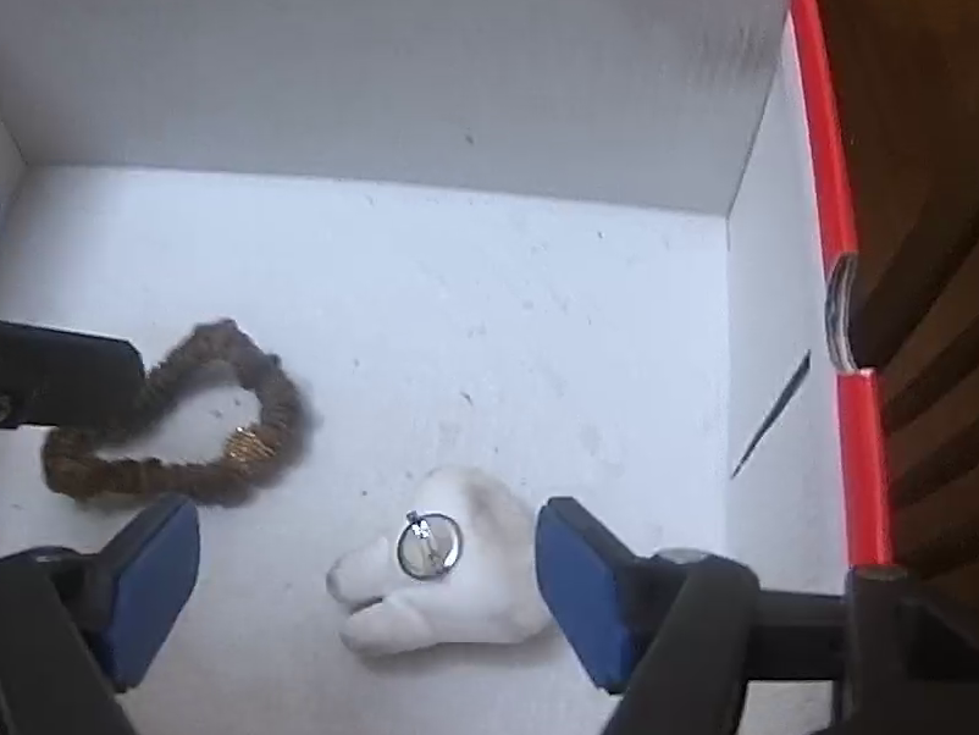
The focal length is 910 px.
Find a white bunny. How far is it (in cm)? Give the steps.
Location: (463, 586)
Edge pixels: (418, 487), (446, 643)
Apparent size = √((446 - 418)² + (643 - 487)²) = 158 px
Actual size ≈ 4.3 cm
Distance from the camera = focal length · actual size / apparent size = 910 · 4.3 / 158 = 24.8 cm
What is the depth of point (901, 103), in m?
1.333
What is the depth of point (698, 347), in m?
0.285
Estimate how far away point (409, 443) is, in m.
0.277
